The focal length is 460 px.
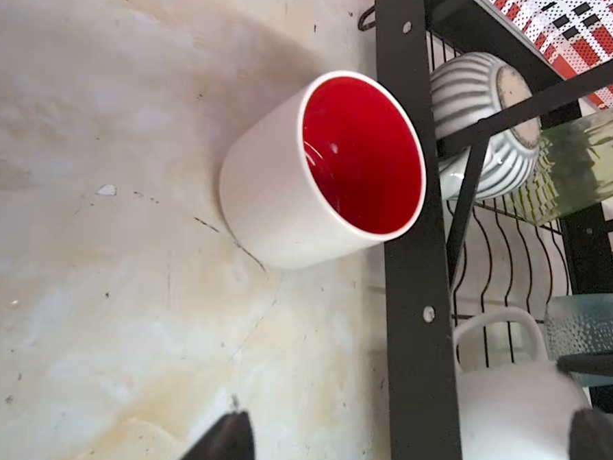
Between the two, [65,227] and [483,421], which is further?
[483,421]

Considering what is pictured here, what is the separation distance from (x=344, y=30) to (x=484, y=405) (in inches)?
10.67

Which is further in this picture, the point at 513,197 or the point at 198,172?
the point at 513,197

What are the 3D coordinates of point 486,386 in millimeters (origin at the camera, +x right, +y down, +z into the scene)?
(104, 84, 260)

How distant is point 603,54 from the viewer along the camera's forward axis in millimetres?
658

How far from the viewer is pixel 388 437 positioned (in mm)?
299

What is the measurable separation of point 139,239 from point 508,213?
30.8cm

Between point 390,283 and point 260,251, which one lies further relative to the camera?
point 390,283

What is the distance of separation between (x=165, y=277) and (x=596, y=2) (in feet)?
2.194

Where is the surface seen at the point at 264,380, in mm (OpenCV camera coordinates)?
(-18, 72, 261)

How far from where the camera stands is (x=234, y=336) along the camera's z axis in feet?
0.843

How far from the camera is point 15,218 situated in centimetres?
21.6

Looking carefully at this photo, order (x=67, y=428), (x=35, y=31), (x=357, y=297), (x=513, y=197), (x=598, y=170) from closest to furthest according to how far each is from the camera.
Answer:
1. (x=67, y=428)
2. (x=35, y=31)
3. (x=357, y=297)
4. (x=598, y=170)
5. (x=513, y=197)

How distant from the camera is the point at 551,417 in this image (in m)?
0.234

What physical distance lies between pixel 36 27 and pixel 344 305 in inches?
8.16

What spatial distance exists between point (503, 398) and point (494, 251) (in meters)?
0.157

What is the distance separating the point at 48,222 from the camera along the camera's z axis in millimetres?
222

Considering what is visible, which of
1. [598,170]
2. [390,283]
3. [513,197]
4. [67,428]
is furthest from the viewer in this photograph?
[513,197]

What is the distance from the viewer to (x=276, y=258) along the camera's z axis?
259 mm

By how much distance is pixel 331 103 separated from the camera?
250 mm

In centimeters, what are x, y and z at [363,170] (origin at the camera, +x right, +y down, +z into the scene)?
(3.6, -3.4, 28.0)

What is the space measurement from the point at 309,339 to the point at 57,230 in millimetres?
135

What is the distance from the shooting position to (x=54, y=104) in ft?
0.758
